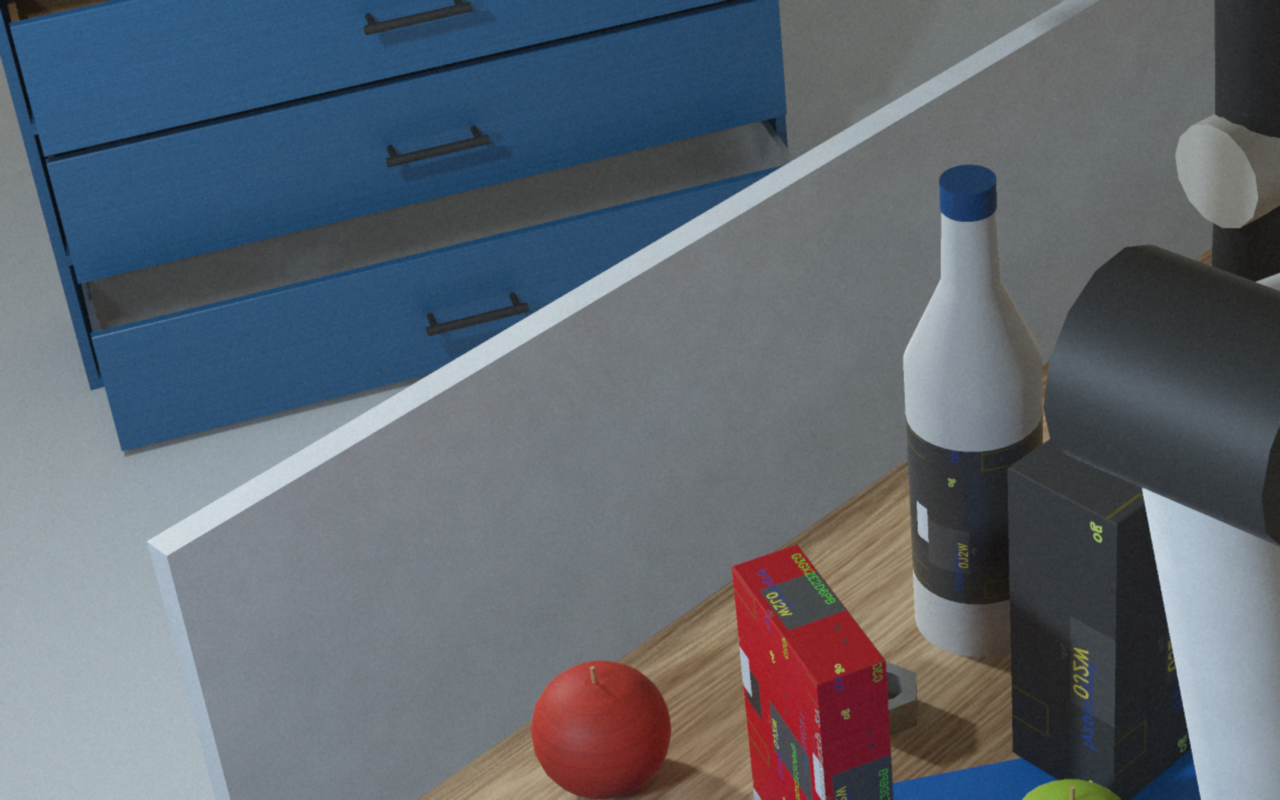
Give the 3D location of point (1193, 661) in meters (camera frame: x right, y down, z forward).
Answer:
(0.199, 0.094, 0.946)

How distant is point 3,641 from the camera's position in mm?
2696

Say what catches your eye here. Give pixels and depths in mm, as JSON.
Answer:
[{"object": "bottle", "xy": [967, 426], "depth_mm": 1431}]

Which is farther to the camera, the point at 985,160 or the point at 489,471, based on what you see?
the point at 985,160

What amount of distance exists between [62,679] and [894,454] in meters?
1.054

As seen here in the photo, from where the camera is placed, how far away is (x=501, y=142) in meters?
2.950

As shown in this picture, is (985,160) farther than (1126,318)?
Yes

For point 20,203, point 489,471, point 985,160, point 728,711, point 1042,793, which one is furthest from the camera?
point 20,203

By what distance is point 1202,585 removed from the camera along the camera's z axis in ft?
2.973

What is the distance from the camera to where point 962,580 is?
1497mm

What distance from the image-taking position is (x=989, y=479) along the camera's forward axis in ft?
4.764

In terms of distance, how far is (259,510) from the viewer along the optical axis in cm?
153.0

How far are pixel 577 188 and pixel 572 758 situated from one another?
174.7cm

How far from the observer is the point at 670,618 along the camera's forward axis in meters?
1.844

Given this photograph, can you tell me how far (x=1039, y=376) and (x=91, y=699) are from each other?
1431 mm

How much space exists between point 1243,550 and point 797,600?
451mm

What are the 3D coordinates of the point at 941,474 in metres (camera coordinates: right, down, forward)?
(0.167, 0.041, 1.458)

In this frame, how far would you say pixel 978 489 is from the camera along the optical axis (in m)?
1.456
